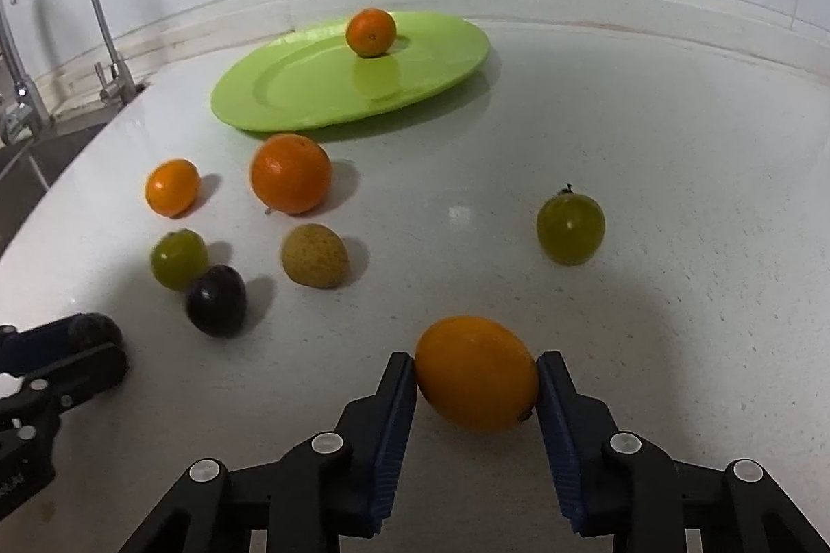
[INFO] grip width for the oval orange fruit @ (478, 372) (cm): 3.3
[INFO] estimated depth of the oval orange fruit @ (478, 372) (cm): 10.5
